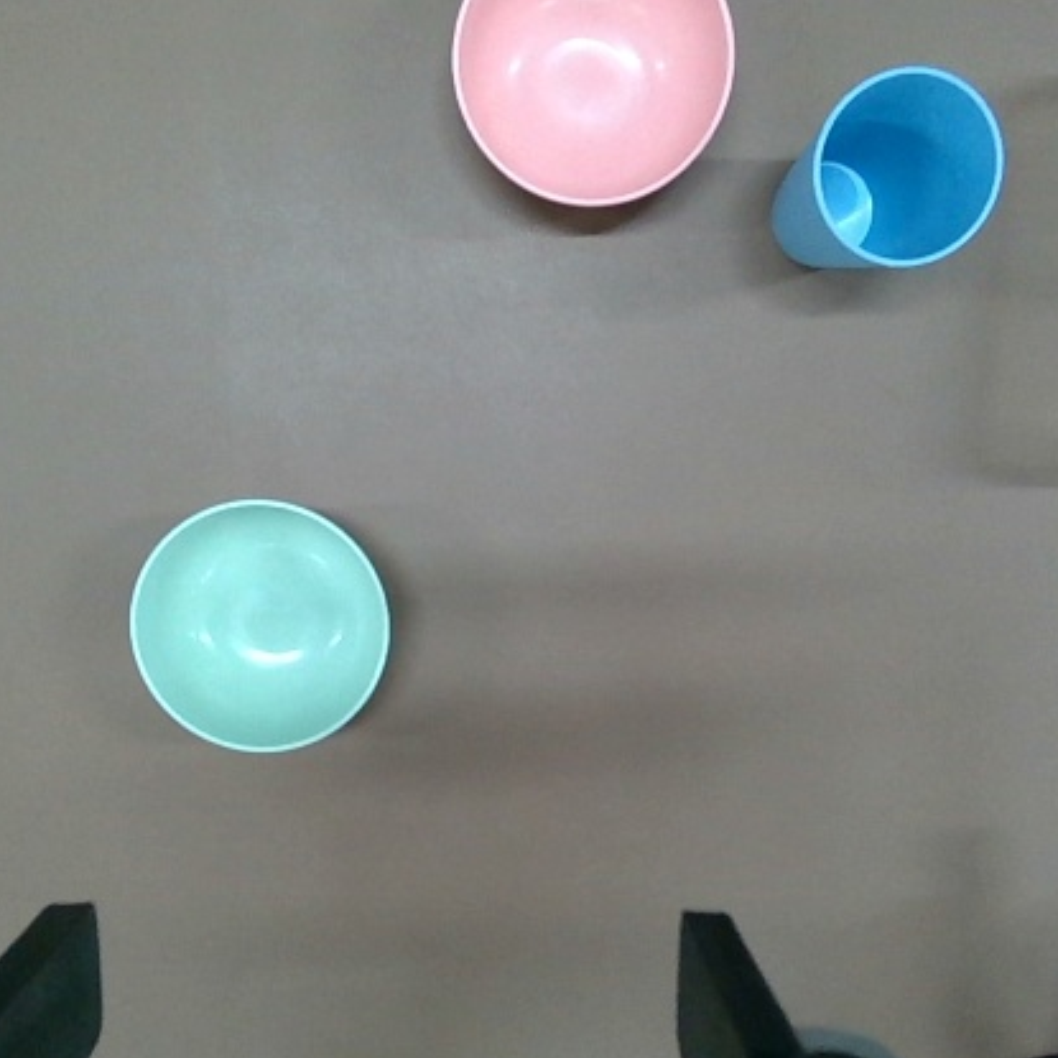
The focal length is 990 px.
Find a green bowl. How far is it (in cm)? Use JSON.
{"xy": [261, 608], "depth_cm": 56.0}
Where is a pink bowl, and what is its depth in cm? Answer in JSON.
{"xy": [590, 59], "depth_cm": 50.3}
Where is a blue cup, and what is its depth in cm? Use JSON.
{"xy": [896, 184], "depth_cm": 49.8}
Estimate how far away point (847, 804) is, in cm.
58.5
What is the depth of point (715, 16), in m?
0.468
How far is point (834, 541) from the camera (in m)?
0.558
